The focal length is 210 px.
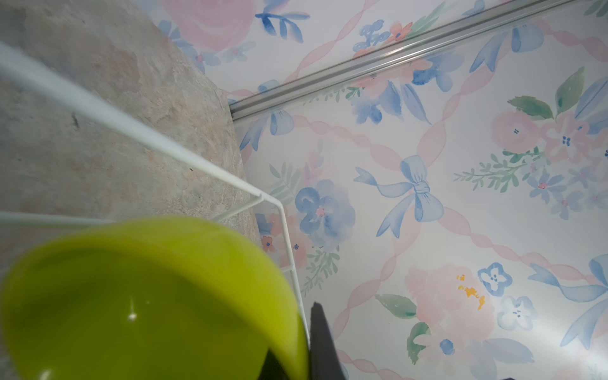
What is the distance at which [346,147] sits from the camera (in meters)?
0.506

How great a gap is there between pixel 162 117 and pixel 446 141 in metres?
0.541

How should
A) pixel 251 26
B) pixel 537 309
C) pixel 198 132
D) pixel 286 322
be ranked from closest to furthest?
1. pixel 286 322
2. pixel 198 132
3. pixel 251 26
4. pixel 537 309

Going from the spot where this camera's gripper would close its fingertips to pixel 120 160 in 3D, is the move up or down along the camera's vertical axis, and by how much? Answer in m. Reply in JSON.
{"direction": "up", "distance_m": 0.078}

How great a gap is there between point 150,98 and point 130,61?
0.109 feet

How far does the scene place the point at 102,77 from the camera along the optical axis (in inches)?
7.00

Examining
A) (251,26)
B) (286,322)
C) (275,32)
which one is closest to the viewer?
(286,322)

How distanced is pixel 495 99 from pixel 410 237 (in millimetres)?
336

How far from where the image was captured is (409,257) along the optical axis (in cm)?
47.8

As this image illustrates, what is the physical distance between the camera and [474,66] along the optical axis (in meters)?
0.471

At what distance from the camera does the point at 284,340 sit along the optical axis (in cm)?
6.2

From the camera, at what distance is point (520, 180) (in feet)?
1.479

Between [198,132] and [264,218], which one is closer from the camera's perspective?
[198,132]

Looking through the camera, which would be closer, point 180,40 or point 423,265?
point 180,40

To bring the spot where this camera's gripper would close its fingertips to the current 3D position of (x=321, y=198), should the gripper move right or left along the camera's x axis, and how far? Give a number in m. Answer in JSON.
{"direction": "right", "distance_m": 0.055}

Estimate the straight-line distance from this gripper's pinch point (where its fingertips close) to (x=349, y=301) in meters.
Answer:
0.454

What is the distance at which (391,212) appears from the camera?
0.488m

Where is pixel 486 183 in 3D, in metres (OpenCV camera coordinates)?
(0.406, -0.025, 0.460)

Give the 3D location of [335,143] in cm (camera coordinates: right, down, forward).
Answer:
(8.7, -11.6, 51.0)

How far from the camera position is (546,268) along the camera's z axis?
0.436 metres

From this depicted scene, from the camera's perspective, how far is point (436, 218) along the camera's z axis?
0.472 m

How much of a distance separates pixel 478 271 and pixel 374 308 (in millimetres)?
232

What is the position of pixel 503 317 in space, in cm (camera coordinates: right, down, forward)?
(43.1, 23.8, 44.5)

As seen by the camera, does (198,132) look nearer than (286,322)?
No

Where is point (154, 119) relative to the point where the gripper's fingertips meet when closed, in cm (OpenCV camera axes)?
(-15.3, -12.7, 13.2)

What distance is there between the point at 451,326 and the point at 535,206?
0.294 metres

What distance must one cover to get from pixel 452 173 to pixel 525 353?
1.225 feet
